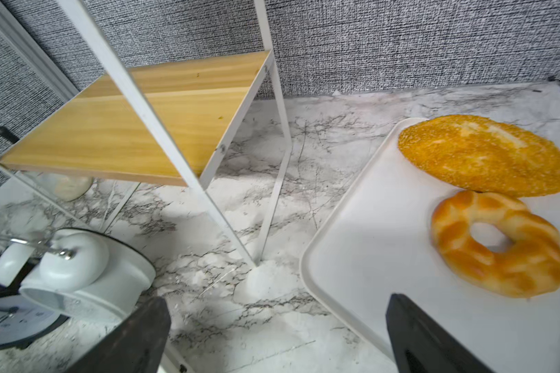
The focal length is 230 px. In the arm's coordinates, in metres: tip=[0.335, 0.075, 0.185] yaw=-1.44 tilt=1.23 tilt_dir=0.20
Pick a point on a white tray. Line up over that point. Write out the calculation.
White tray: pixel (371, 256)
Spot straight below the gripper: (316, 370)
Gap right in the picture ≈ 0.075 m
Gap up in the picture ≈ 0.096 m
Picture right, in the arm's axes = (cos(yaw), sin(yaw)) = (cos(-1.44), sin(-1.44)) = (0.130, -0.991)
Picture up, in the arm's axes = (-sin(yaw), cos(yaw)) = (0.991, 0.130)
Move = gap right × picture right + gap up × picture up = 0.075 × (0.130, -0.991) + 0.096 × (0.991, 0.130) = (0.105, -0.062) m
Goal = tip + move = (0.335, 0.075) + (0.105, -0.062) = (0.440, 0.013) m
Length of the move = √(0.105² + (-0.062)²) = 0.122 m
Lined up before moving (within 0.02 m)? 0.122 ≥ 0.02, so no
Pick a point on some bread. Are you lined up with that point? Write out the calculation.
Bread: pixel (483, 155)
Spot straight below the gripper: (316, 370)
Gap right in the picture ≈ 0.211 m
Gap up in the picture ≈ 0.168 m
Picture right, in the arm's axes = (cos(yaw), sin(yaw)) = (cos(-1.44), sin(-1.44)) = (0.130, -0.991)
Picture up, in the arm's axes = (-sin(yaw), cos(yaw)) = (0.991, 0.130)
Move = gap right × picture right + gap up × picture up = 0.211 × (0.130, -0.991) + 0.168 × (0.991, 0.130) = (0.194, -0.187) m
Goal = tip + move = (0.335, 0.075) + (0.194, -0.187) = (0.529, -0.112) m
Length of the move = √(0.194² + (-0.187)²) = 0.269 m
Lined up (within 0.02 m)? 0.269 ≥ 0.02, so no
